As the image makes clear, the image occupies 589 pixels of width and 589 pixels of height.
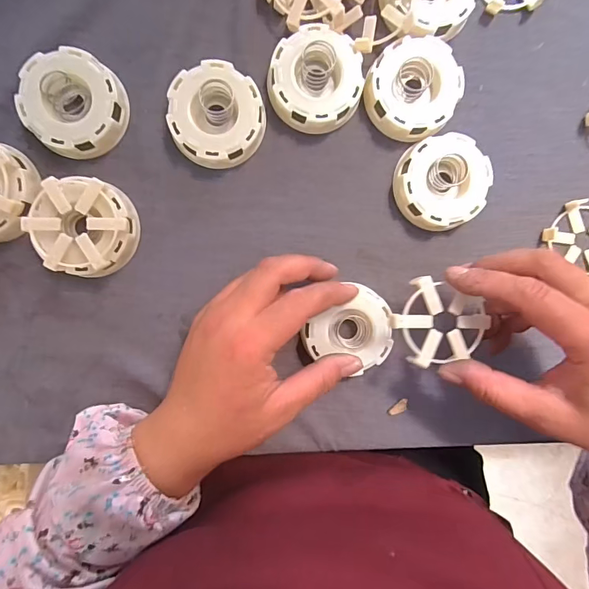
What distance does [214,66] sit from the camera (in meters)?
0.28

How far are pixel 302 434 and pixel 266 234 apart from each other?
0.15 m

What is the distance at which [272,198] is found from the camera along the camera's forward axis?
30.2cm

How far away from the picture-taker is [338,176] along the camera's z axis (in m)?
0.30

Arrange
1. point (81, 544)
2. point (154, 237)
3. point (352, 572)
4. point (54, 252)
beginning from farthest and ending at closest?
point (154, 237)
point (54, 252)
point (81, 544)
point (352, 572)

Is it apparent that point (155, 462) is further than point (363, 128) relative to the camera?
No

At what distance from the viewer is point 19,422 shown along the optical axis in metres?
0.30

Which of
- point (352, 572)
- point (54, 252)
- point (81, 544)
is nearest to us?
point (352, 572)

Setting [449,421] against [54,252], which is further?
[449,421]

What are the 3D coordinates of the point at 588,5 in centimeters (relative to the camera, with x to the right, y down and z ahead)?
(22.3, -21.8, 31.3)

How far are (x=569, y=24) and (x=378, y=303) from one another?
0.26 metres

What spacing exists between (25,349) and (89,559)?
0.15m

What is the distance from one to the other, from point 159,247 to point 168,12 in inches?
6.35

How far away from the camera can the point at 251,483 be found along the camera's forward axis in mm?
286

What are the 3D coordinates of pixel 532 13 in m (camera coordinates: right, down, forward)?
(0.178, -0.210, 0.309)

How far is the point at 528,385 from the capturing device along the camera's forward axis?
0.791 ft

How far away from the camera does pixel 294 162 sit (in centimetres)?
30.1

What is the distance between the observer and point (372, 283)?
312 millimetres

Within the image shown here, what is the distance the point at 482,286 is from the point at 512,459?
3.364ft

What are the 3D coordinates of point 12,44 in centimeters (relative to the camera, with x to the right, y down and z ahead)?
(-19.0, -16.8, 27.8)

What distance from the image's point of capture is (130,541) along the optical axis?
24.3 cm

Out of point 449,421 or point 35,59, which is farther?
point 449,421

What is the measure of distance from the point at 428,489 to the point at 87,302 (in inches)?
10.50
